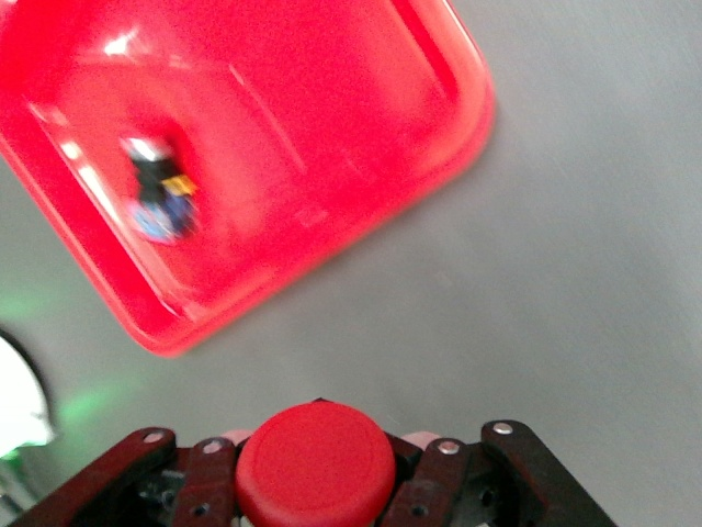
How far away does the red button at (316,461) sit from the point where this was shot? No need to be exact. Looks like 10 cm.
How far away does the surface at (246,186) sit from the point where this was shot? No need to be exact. Looks like 29 cm.
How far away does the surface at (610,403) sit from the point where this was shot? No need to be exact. Looks like 24 cm.
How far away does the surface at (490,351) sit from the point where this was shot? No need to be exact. Looks like 26 cm.
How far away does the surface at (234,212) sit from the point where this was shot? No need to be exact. Looks like 30 cm.
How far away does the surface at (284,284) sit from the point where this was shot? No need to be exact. Looks like 30 cm.
